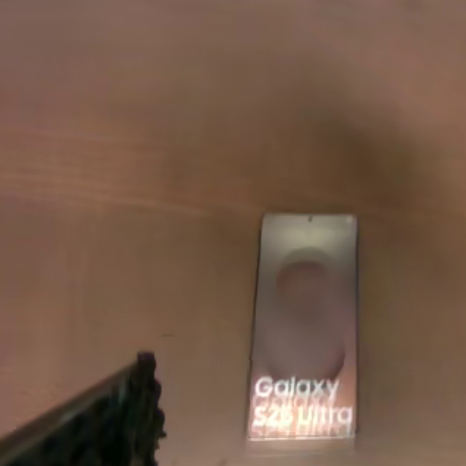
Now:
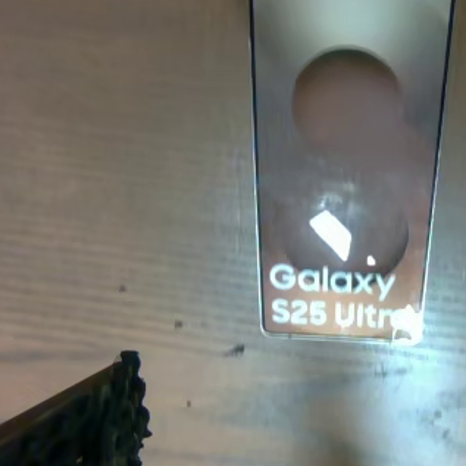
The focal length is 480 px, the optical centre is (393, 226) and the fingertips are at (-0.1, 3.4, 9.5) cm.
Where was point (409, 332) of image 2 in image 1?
[349, 427]
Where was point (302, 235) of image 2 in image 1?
[279, 357]
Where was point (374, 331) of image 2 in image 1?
[325, 427]
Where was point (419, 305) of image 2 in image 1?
[356, 403]
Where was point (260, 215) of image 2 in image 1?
[253, 348]
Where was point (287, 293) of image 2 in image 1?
[266, 400]
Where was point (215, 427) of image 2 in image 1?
out of view
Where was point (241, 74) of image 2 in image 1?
[248, 273]
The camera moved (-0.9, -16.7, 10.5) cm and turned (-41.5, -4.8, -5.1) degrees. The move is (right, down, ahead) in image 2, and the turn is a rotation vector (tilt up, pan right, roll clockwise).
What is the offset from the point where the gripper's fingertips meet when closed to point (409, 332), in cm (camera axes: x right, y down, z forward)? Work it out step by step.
Same point in image 1: (349, 427)
Lens distortion: small
Without the rotation = (349, 427) rotated by (41.5, 4.8, 5.1) degrees = (390, 60)
Disparity in y = 60 − 332 = -272 px
Pixels from centre = 60 − 226 = -166 px
Depth = (focal length × move down − pixels from centre × move ahead) ÷ disparity = (480 × (-16.7) − (-166) × 10.5) ÷ (-272) = (-8016 − (-1743)) ÷ (-272) = -6273 ÷ (-272) = 23.1 cm
Right of the camera = (x − centre x) × depth ÷ focal length = (409 − 393) × 23.1 ÷ 480 = 0.8 cm
Down from the camera = (y − centre y) × depth ÷ focal length = (332 − 226) × 23.1 ÷ 480 = 5.1 cm
Offset = (right, down, depth) − fingertips = (0.8, 5.1, 23.1) − (-0.1, 3.4, 9.5) = (0.9, 1.7, 13.6) cm
If I closed now, would that point be between the fingertips? no
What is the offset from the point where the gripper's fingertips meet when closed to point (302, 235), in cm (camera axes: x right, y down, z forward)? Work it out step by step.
Same point in image 1: (279, 357)
Lens distortion: small
Without the rotation = (279, 357) rotated by (41.5, 4.8, 5.1) degrees = (320, -20)
Disparity in y = -20 − 235 = -255 px
Pixels from centre = -20 − 226 = -246 px
Depth = (focal length × move down − pixels from centre × move ahead) ÷ disparity = (480 × (-16.7) − (-246) × 10.5) ÷ (-255) = (-8016 − (-2583)) ÷ (-255) = -5433 ÷ (-255) = 21.3 cm
Right of the camera = (x − centre x) × depth ÷ focal length = (302 − 393) × 21.3 ÷ 480 = -4.0 cm
Down from the camera = (y − centre y) × depth ÷ focal length = (235 − 226) × 21.3 ÷ 480 = 0.4 cm
Offset = (right, down, depth) − fingertips = (-4.0, 0.4, 21.3) − (-0.1, 3.4, 9.5) = (-3.9, -3.0, 11.8) cm
If I closed now, would that point be between the fingertips? no
